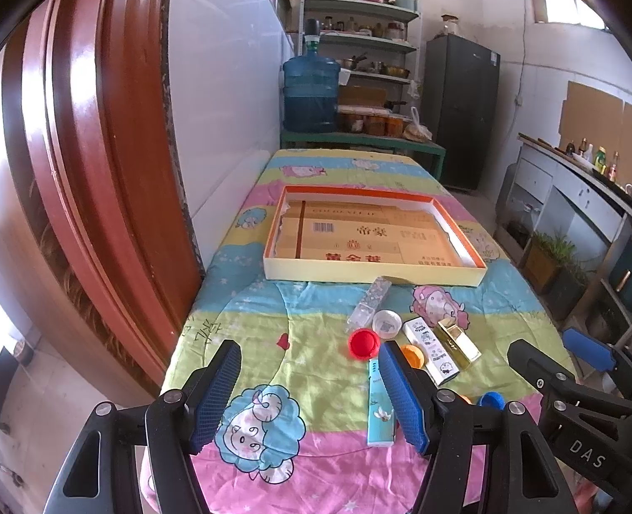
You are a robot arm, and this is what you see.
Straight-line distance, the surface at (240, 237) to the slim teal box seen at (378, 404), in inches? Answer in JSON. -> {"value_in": 11.9}
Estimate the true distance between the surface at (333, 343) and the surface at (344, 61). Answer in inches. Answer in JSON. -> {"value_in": 89.9}
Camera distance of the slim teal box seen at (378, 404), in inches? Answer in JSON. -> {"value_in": 7.2}
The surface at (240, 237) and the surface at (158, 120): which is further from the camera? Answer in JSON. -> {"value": "surface at (240, 237)"}
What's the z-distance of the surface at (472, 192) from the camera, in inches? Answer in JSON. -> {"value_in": 84.3}
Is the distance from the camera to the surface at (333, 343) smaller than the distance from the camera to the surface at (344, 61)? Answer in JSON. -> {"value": true}
